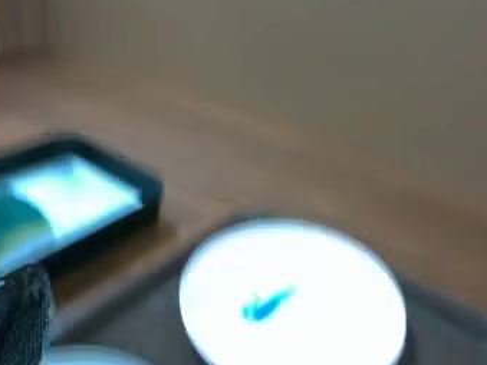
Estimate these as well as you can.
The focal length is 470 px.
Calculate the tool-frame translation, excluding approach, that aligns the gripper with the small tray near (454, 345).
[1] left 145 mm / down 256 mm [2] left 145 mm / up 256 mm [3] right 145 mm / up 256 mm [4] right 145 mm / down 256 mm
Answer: 4
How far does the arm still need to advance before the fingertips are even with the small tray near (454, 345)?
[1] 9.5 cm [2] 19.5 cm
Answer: 2
